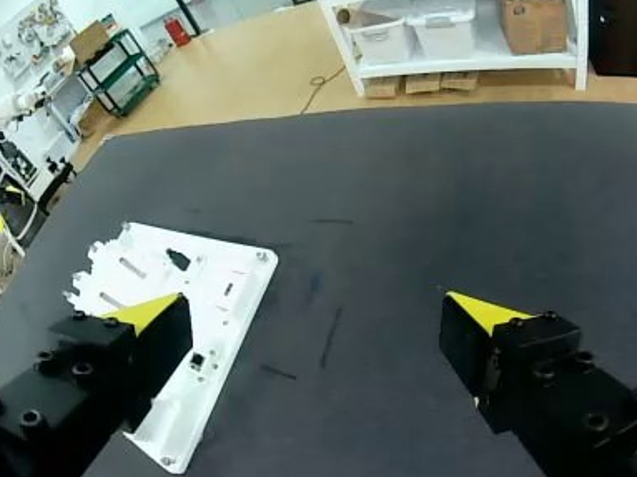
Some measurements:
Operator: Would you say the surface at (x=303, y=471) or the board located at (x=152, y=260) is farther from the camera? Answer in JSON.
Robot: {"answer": "board located at (x=152, y=260)"}
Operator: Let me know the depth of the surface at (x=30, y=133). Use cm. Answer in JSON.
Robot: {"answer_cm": 263.0}
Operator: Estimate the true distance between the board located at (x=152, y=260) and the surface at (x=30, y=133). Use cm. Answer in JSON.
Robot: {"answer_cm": 367.4}
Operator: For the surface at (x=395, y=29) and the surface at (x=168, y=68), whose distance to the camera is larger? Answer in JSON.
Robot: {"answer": "surface at (x=168, y=68)"}
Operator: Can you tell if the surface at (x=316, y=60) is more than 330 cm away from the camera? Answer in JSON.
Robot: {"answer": false}
